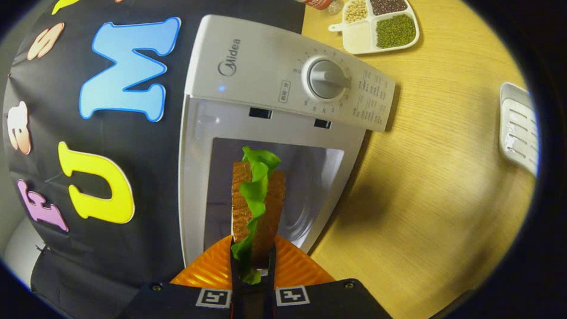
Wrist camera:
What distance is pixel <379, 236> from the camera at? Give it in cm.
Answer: 24 cm.
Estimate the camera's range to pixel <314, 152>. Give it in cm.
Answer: 30 cm.
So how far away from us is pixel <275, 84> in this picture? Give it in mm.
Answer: 141 mm.
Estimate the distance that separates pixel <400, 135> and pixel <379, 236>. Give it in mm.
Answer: 163 mm.
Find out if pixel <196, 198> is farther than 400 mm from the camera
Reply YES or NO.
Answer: NO.
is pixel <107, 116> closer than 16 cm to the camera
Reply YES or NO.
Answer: NO.
